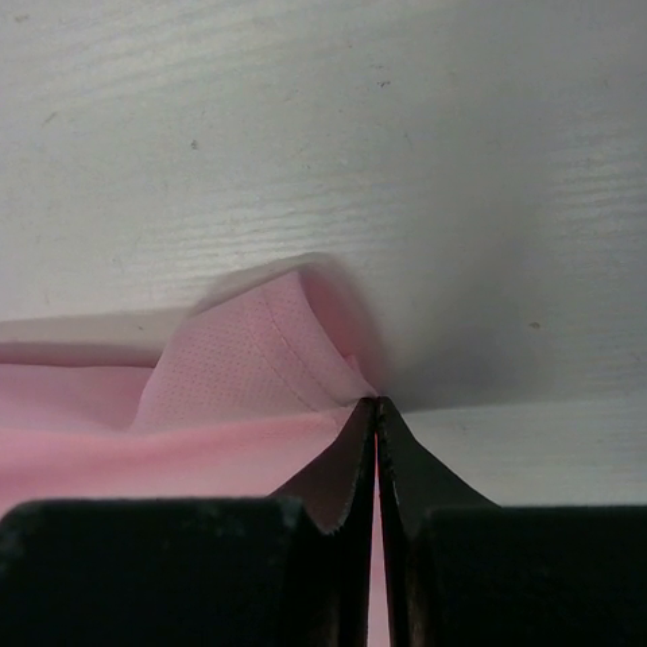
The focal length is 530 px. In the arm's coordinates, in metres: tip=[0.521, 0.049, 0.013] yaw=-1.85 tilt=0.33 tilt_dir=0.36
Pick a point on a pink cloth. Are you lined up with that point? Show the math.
Pink cloth: pixel (251, 390)
Where the gripper would land: (377, 395)
Gap right in the picture ≈ -0.031 m
Gap up in the picture ≈ 0.008 m
Picture right, in the arm's axes = (cos(yaw), sin(yaw)) = (cos(-1.85), sin(-1.85)) = (-0.276, -0.961)
Picture up, in the arm's axes = (-sin(yaw), cos(yaw)) = (0.961, -0.276)
Move = gap right × picture right + gap up × picture up = -0.031 × (-0.276, -0.961) + 0.008 × (0.961, -0.276) = (0.016, 0.028) m
New position = tip + move = (0.521, 0.049) + (0.016, 0.028) = (0.537, 0.077) m
Length of the move = √(0.016² + 0.028²) = 0.032 m
Lined up (within 0.02 m)? 0.032 ≥ 0.02, so no
